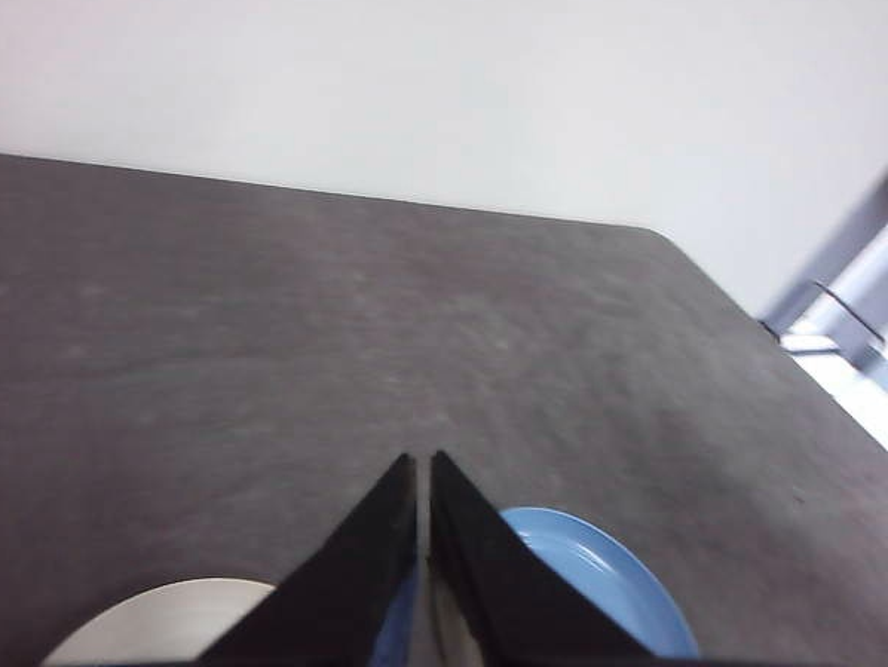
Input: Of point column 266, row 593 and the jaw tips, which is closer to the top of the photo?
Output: The jaw tips.
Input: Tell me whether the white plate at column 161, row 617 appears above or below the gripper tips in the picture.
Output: Below.
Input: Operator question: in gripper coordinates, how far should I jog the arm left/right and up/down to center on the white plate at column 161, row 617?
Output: 149mm to the left, 225mm down.
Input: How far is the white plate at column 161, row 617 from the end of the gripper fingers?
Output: 332mm.
